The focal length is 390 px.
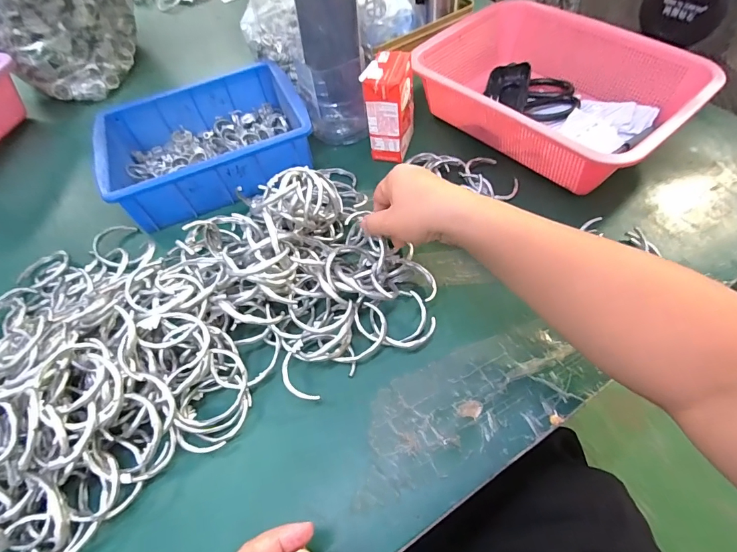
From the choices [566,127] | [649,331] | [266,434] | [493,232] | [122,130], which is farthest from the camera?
[122,130]

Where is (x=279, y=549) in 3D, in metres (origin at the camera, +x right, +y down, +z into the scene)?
(-0.055, 0.170, 0.244)

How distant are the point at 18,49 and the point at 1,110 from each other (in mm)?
102

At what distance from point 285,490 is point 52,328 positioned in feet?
0.820

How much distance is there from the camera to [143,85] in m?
0.696

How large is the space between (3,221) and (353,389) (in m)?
0.493

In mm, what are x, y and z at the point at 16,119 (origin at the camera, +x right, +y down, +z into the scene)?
(-544, -243, 607)

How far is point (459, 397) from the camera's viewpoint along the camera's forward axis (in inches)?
13.25

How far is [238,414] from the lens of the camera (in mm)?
338

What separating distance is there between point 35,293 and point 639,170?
68.7 centimetres

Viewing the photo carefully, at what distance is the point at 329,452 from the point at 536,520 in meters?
0.226

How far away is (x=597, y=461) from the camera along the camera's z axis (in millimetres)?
918

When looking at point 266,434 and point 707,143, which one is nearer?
point 266,434

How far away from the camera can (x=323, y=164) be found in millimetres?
527

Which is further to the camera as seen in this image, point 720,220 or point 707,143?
point 707,143

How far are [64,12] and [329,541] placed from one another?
0.798 meters

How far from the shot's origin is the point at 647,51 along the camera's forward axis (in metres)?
0.459

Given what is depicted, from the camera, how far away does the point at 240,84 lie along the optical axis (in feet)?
1.780

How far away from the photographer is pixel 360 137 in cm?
53.7

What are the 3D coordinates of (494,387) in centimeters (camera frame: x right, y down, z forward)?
(10.9, 9.6, 33.7)

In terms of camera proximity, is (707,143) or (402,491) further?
(707,143)

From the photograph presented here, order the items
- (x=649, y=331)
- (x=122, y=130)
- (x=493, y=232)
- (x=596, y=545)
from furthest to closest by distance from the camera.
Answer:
(x=122, y=130) → (x=596, y=545) → (x=493, y=232) → (x=649, y=331)

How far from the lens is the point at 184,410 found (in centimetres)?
34.3
